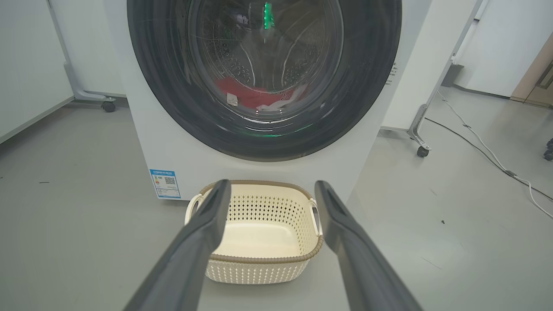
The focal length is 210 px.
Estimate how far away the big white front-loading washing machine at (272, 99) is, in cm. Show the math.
Actual size ≈ 50.4 cm
Edges: (128, 99), (390, 99)
Size in pixels = 390 − 128 = 262 px
Distance from the camera = focal length × actual size / size in pixels = 210 × 50.4 / 262 = 40.4 cm
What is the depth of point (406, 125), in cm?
108.9
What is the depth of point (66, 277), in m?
0.391
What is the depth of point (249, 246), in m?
0.504
